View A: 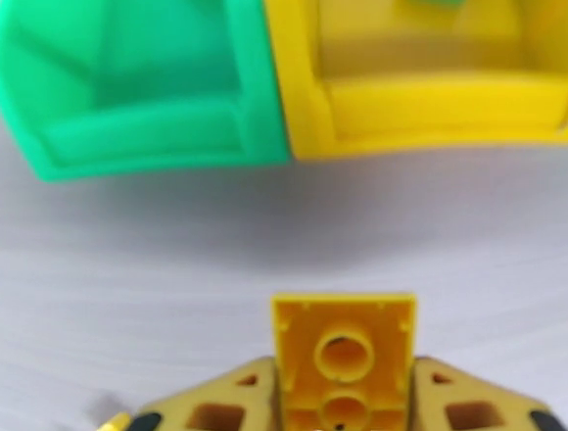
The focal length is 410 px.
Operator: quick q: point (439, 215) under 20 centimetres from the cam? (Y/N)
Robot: Y
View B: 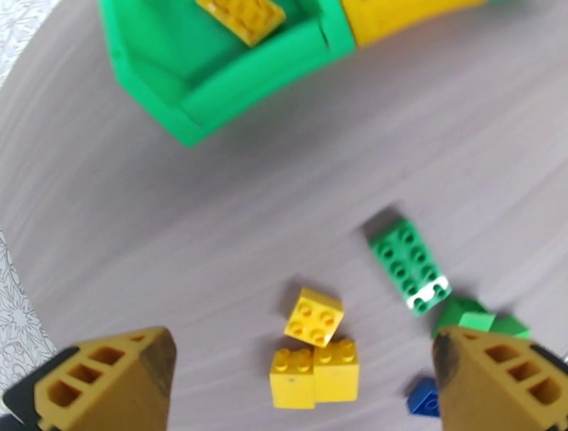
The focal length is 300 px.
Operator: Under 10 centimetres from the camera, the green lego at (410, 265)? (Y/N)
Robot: N
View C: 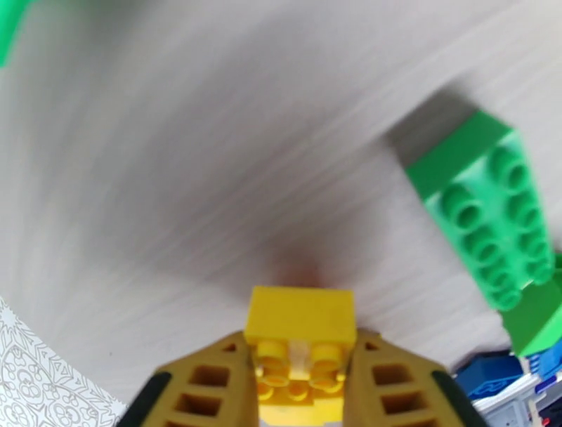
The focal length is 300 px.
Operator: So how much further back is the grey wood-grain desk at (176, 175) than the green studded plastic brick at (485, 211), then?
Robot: ~2.7 centimetres
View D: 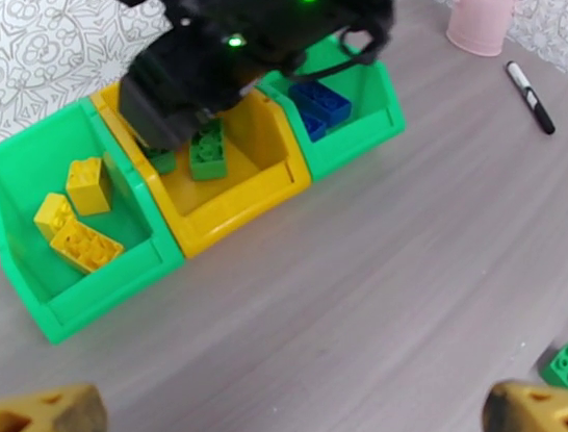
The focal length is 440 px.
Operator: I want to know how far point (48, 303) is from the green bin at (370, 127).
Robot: ~30.6 centimetres
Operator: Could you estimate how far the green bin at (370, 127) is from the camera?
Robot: ~38.6 centimetres
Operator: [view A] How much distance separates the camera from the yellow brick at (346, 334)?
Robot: ~8.3 centimetres
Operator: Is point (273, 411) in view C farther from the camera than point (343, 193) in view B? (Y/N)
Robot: N
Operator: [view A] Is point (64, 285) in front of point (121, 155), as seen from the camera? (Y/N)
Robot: N
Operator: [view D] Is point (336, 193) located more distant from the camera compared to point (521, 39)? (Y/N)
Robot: N
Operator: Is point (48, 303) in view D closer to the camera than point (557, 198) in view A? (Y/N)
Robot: N
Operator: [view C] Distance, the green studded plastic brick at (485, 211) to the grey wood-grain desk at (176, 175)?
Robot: ~8.7 centimetres
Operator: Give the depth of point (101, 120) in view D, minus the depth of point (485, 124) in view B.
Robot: 15.5 centimetres
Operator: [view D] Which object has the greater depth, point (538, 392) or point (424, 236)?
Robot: Point (424, 236)
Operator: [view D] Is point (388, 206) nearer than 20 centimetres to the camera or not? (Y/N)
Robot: N
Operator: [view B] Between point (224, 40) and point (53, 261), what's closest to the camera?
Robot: Point (224, 40)
